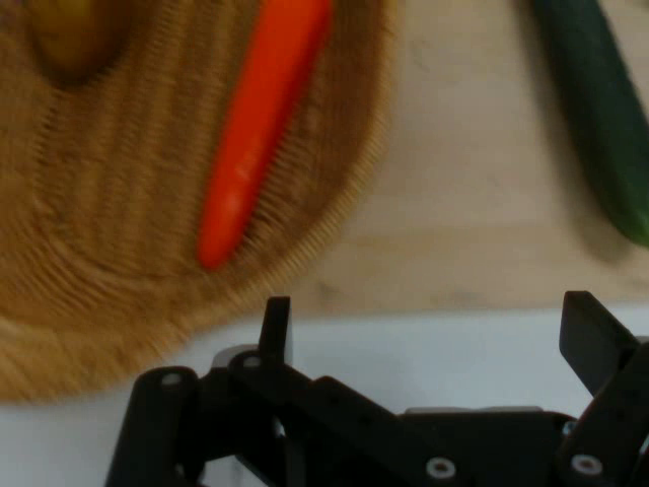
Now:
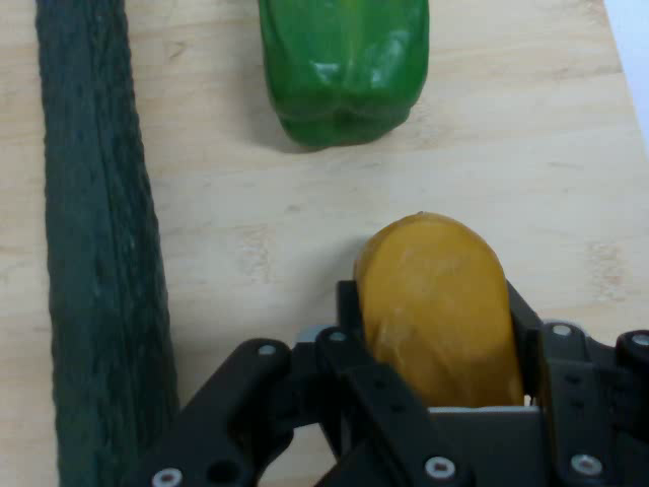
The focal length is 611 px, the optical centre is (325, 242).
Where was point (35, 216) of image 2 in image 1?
[519, 56]
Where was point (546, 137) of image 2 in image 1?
out of view
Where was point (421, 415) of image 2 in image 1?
on the gripper
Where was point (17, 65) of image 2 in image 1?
out of view
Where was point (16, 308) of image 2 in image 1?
[517, 107]
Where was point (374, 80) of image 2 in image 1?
out of view
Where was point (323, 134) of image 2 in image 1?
out of view
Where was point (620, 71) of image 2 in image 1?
out of view
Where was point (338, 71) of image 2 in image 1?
out of view
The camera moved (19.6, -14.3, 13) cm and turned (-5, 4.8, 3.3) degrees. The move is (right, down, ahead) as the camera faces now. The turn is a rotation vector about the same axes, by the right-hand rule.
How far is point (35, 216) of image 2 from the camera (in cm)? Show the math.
In image 1: (519, 56)
Lens distortion: small
Corrected for the turn = (519, 56) rotated by (5, -4.8, -3.3) degrees = (457, -9)
Shift in x = 457 - 35 = 422 px
Pixels from centre = 457 - 325 = 132 px
Depth = (focal length * move right - pixels from centre * move ahead) / shift = (611 * 19.6 - 132 * 13) / 422 = (11975.6 - 1716) / 422 = 10259.6 / 422 = 24.3 cm
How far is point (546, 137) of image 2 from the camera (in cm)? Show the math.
In image 1: out of view, so can't triangulate
Depth ~ 25.5 cm
